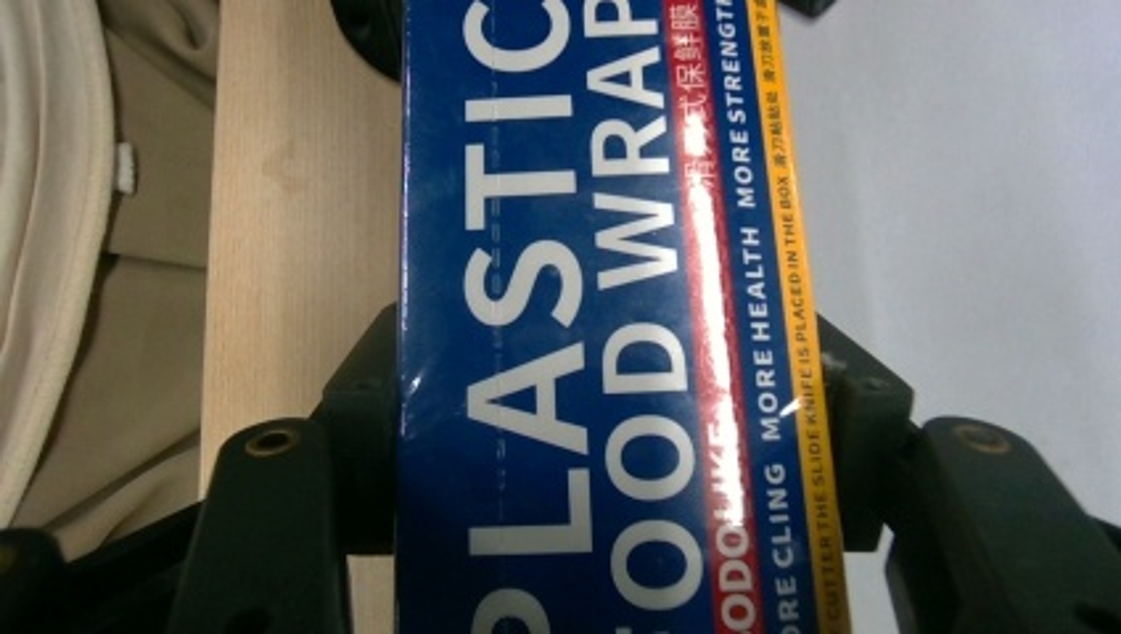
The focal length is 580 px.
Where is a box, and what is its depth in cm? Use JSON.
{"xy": [619, 503], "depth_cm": 5.7}
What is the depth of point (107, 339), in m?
0.190
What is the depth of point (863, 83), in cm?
18.1
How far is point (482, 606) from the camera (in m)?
0.057
